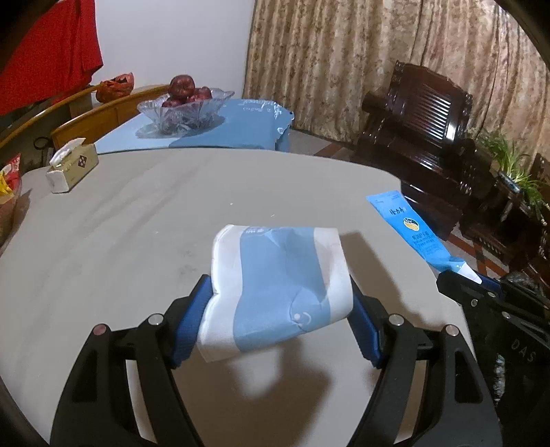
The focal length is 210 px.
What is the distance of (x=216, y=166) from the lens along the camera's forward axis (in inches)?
13.25

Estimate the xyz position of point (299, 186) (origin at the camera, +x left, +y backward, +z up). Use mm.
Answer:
(-34, -312, 58)

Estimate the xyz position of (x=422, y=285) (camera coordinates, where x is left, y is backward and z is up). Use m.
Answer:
(-0.171, -0.199, -0.071)

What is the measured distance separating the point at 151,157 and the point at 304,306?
1.351 feet

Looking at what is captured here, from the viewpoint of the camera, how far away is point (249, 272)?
0.334 ft

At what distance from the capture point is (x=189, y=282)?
181 millimetres

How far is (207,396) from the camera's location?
0.110 m

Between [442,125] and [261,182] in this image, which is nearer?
[261,182]

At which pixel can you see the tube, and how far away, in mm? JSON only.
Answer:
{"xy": [409, 230], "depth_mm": 155}

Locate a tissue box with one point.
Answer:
(70, 169)

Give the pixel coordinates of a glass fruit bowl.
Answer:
[186, 107]

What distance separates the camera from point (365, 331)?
7.3 centimetres

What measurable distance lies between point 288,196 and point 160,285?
0.199 m

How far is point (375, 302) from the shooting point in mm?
84

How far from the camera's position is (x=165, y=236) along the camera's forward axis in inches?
8.55

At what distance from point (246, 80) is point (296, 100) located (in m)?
0.680

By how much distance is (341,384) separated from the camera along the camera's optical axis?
12.5 centimetres

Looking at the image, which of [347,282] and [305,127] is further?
[305,127]

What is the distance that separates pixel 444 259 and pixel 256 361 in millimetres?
171

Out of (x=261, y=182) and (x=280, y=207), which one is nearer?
(x=280, y=207)

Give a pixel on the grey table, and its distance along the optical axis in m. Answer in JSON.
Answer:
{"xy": [138, 224], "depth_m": 0.225}
